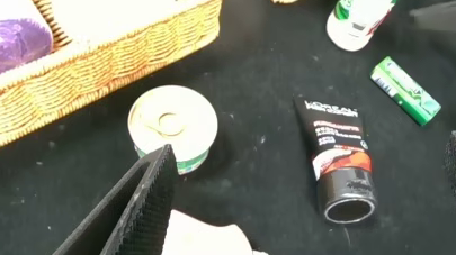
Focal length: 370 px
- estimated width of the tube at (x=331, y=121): 48 millimeters
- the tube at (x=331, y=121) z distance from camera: 336 millimeters
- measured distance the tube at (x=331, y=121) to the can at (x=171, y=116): 142 millimeters
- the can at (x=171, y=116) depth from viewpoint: 279 millimeters
